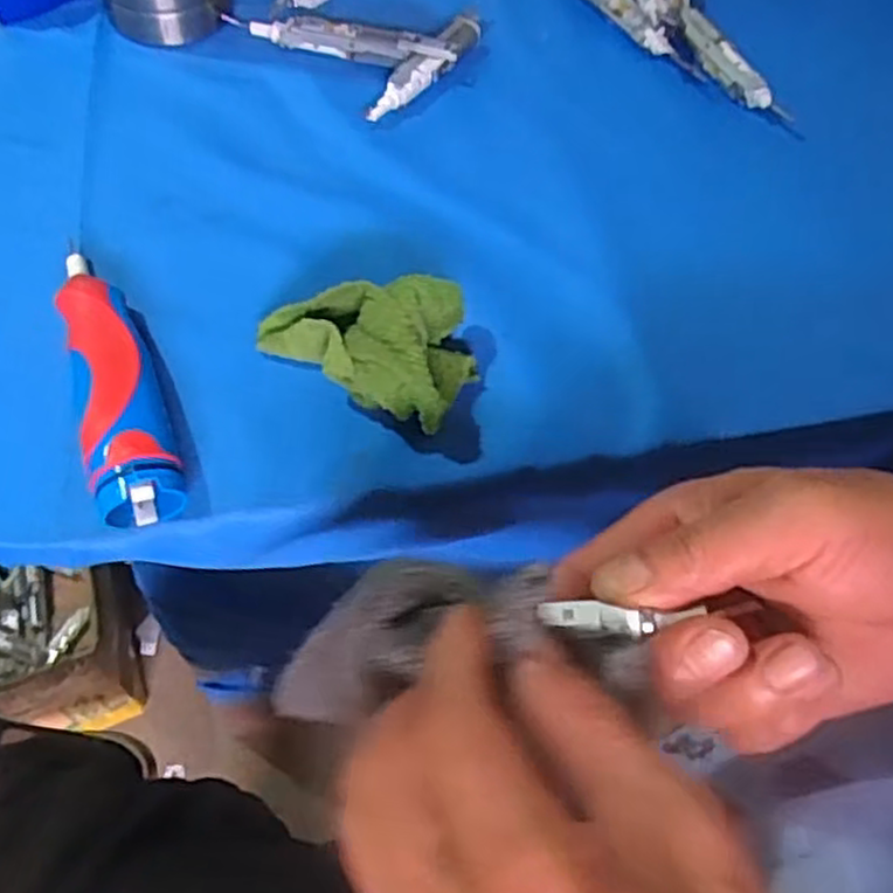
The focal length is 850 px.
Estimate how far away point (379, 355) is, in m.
0.357
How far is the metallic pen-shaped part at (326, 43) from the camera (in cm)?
52.3
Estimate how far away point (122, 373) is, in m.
0.353
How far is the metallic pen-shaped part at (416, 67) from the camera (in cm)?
51.7
